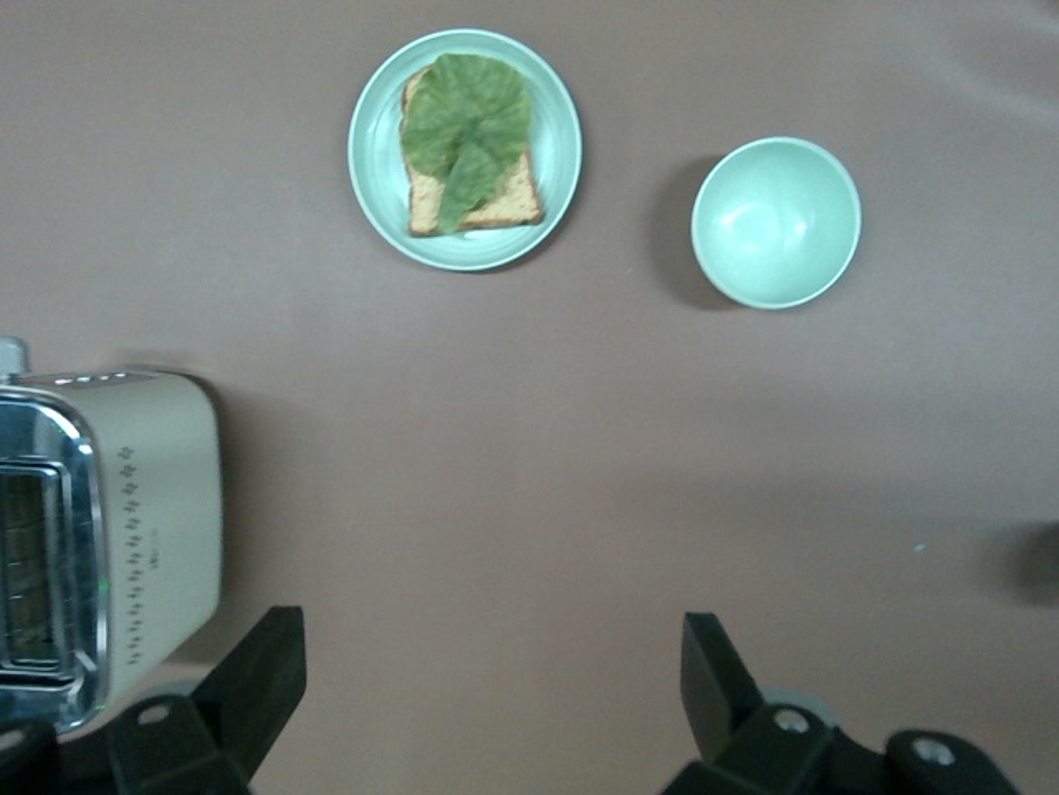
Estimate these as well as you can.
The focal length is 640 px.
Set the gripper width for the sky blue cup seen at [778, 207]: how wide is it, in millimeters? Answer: Around 134 mm
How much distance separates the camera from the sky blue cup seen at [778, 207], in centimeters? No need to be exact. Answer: Around 56 cm
